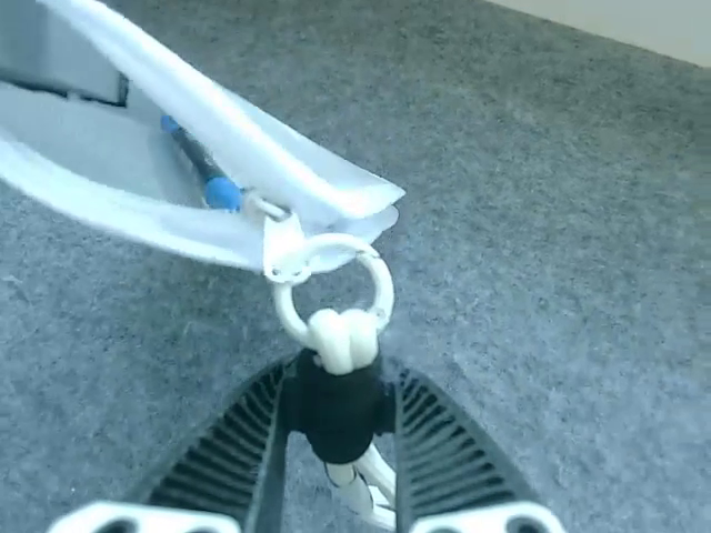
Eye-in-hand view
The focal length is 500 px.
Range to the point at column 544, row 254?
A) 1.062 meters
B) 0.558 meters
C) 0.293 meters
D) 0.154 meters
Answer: C
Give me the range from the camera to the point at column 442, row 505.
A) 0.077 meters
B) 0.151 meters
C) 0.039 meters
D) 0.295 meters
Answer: A
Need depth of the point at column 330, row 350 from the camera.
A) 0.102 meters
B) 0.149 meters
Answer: A
